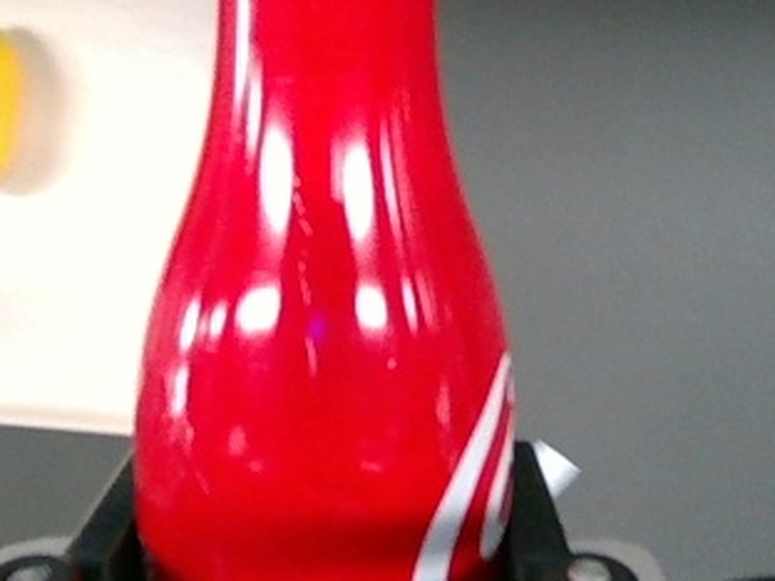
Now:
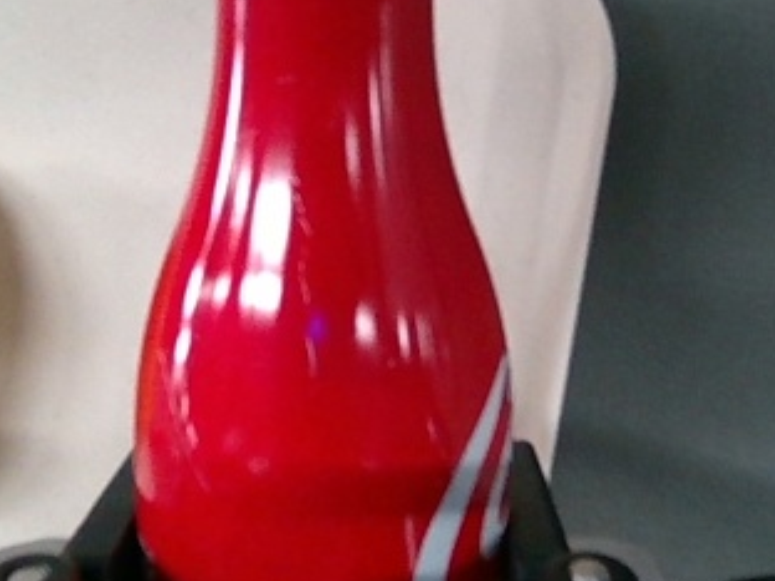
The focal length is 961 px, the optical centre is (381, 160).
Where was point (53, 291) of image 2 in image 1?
[67, 97]
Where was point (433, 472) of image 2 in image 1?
moved
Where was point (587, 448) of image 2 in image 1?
hidden
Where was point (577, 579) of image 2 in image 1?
on the gripper
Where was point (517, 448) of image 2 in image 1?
on the gripper
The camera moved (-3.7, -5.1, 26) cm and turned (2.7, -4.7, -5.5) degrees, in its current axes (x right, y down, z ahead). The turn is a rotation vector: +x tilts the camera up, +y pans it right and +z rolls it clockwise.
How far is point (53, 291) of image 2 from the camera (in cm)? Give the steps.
In image 1: (67, 97)
Lens distortion: small
Without the rotation = (67, 97) rotated by (-2.7, 4.7, 5.5) degrees = (158, 118)
Shift in y = 118 - 291 = -173 px
Pixels from centre = 118 - 160 = -42 px
Depth = (focal length * move down - pixels from centre * move ahead) / shift = (961 * (-5.1) - (-42) * 26) / (-173) = (-4901.1 - (-1092)) / (-173) = -3809.1 / (-173) = 22.0 cm
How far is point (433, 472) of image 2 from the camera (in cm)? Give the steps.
In image 1: it moved, so can't triangulate
Estimated depth ~ 11.7 cm
